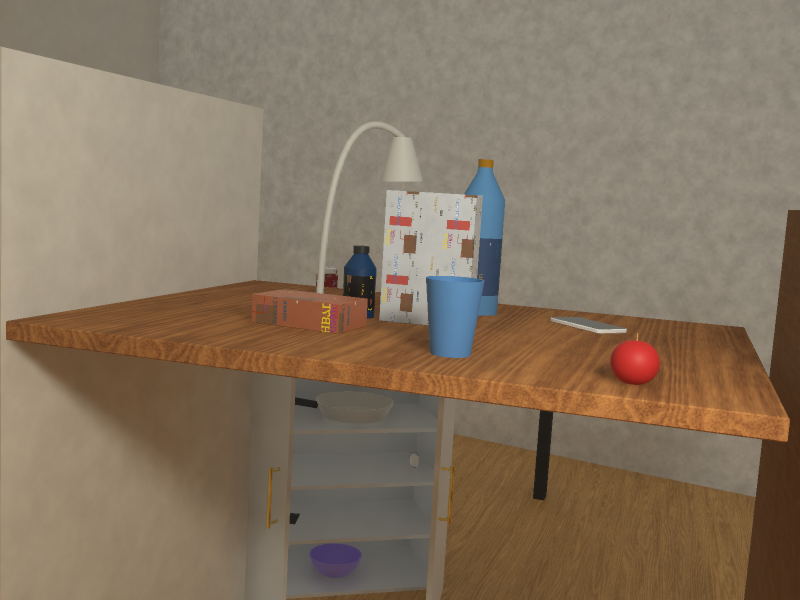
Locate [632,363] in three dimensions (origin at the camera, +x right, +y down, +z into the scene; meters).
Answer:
(0.302, 0.083, 1.131)

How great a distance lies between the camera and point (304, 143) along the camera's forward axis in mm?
4664

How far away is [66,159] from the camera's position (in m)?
1.46

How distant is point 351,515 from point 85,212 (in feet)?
4.93

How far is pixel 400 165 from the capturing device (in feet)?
5.86

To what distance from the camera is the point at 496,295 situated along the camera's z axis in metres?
1.76

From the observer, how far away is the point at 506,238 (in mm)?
4124

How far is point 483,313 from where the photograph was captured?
1747mm

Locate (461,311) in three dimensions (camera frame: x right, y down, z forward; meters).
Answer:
(0.089, 0.017, 1.261)

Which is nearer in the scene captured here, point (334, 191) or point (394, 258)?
point (394, 258)

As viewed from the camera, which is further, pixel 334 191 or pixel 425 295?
pixel 334 191

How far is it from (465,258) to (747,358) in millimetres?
497

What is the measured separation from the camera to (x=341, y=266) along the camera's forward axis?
460.6 centimetres

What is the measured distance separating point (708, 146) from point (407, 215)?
8.157 feet

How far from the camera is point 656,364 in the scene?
1.14m

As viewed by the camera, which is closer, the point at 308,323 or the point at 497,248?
the point at 308,323

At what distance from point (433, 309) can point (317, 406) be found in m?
1.40
